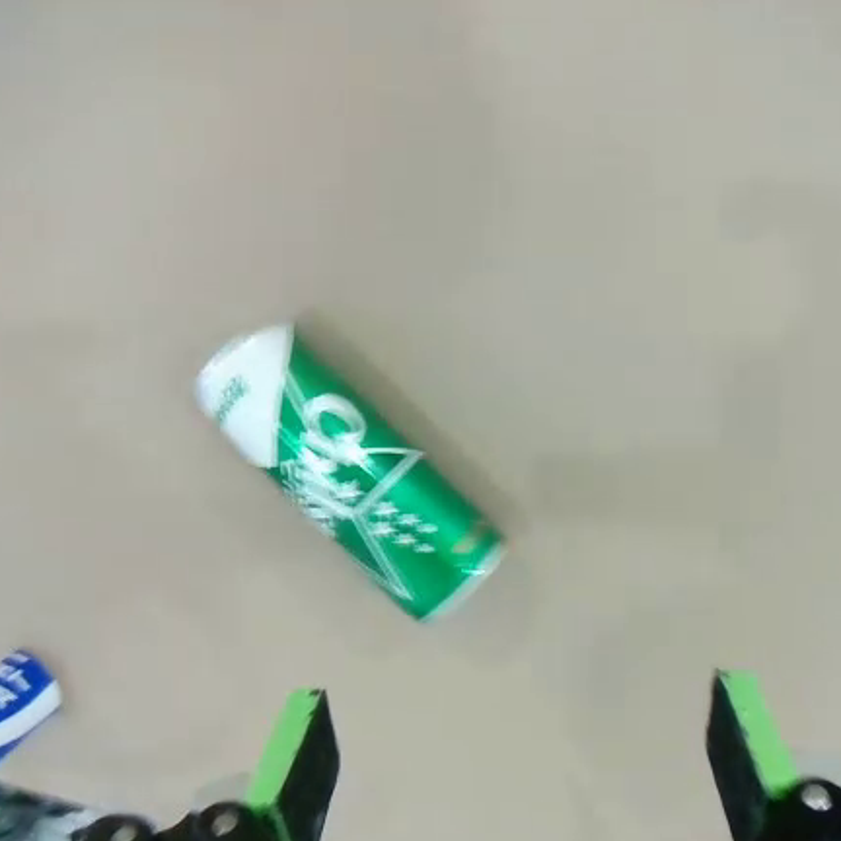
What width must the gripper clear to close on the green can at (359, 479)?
About 4.5 centimetres.
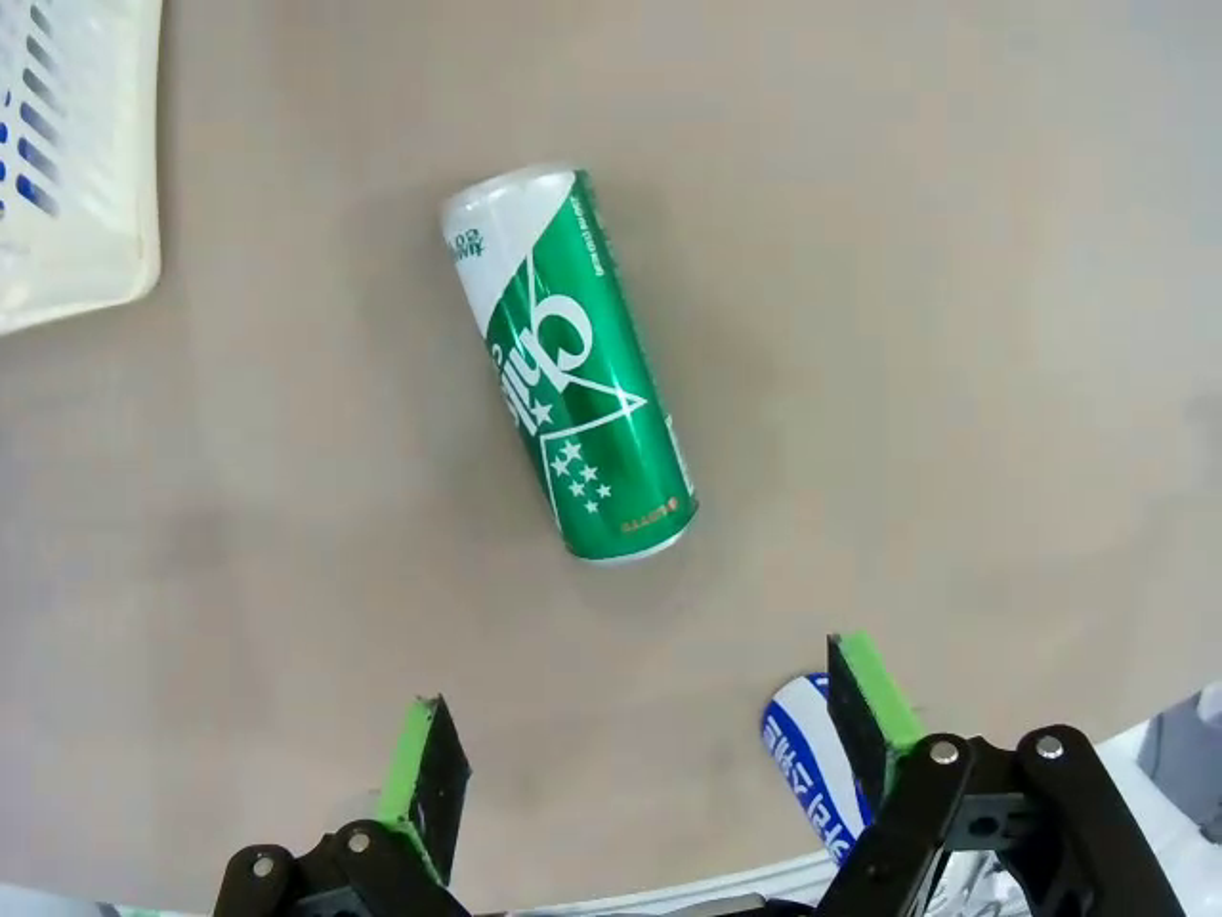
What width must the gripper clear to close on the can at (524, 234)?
About 4.7 centimetres.
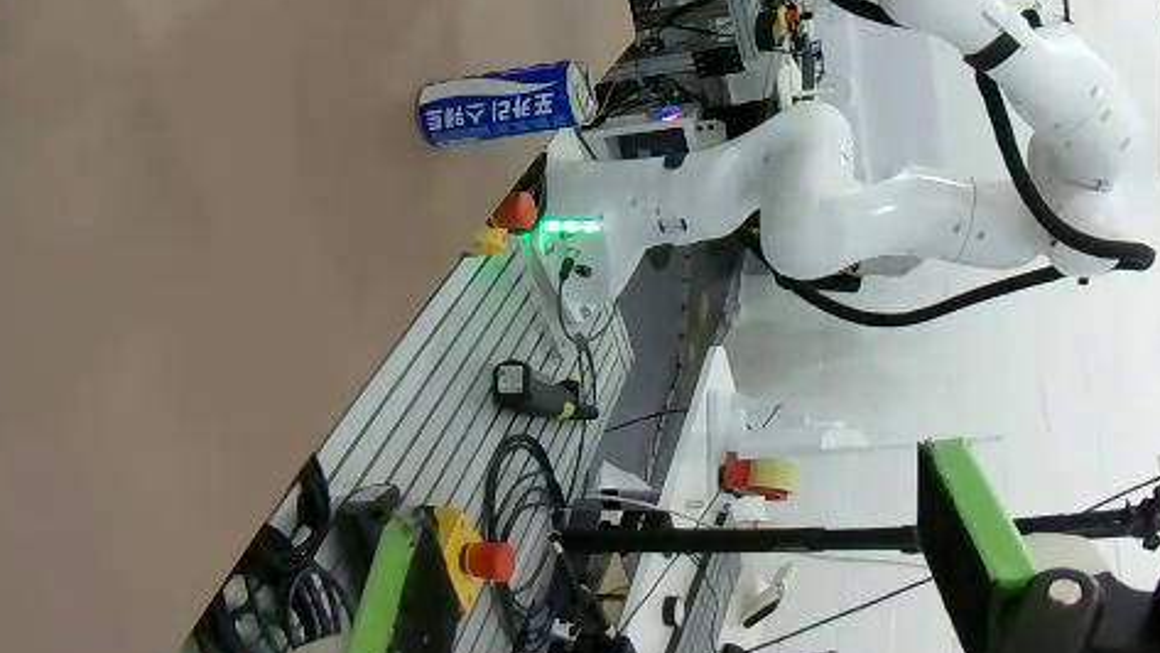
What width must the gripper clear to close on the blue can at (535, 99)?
About 4.9 centimetres.
